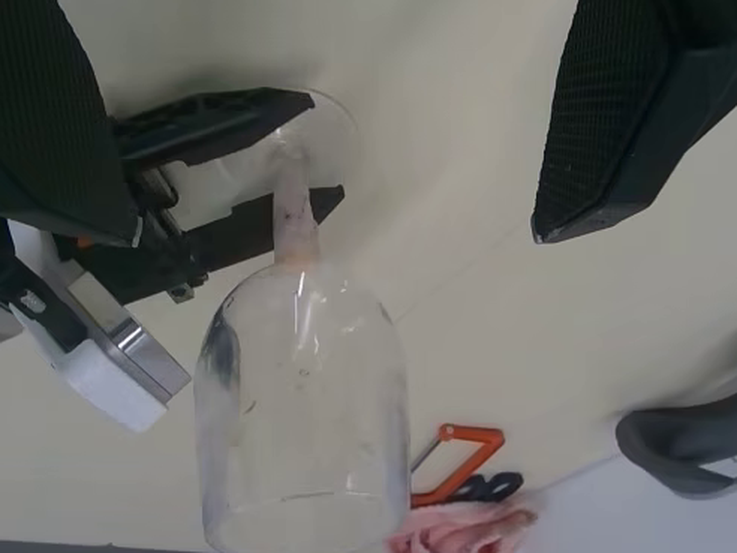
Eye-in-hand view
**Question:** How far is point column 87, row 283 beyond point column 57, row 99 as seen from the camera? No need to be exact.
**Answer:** 106 mm

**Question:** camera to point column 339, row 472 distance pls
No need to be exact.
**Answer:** 152 mm

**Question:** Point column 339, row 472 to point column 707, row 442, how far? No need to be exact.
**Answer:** 458 mm

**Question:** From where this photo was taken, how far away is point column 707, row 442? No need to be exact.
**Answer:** 488 mm

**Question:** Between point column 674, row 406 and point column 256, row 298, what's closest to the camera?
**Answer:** Point column 256, row 298

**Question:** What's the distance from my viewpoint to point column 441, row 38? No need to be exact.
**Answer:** 241 mm

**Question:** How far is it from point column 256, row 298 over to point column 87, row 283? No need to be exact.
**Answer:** 54 mm

